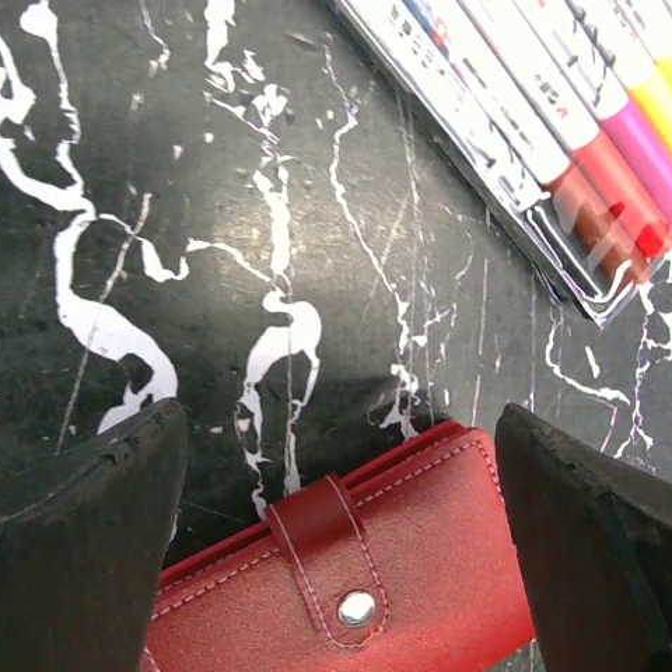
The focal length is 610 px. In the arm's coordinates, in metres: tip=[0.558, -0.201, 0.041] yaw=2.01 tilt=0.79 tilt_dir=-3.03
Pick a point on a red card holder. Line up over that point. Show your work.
Red card holder: pixel (366, 584)
Spot straight below the gripper: (319, 396)
Offset right in the picture ≈ 0.006 m
Offset up in the picture ≈ -0.044 m
Picture right, in the arm's axes = (cos(yaw), sin(yaw)) = (cos(2.01), sin(2.01)) = (-0.425, 0.905)
Picture up, in the arm's axes = (-sin(yaw), cos(yaw)) = (-0.905, -0.425)
Move = offset right * picture right + offset up * picture up = 0.006 * (-0.425, 0.905) + (-0.044) * (-0.905, -0.425) = (0.037, 0.024) m
Goal = tip + move = (0.558, -0.201) + (0.037, 0.024) = (0.595, -0.177) m
Distance to move = sqrt(0.037^2 + 0.024^2) = 0.044 m
Lined up already (within 0.02 m)? 0.044 >= 0.02, so no
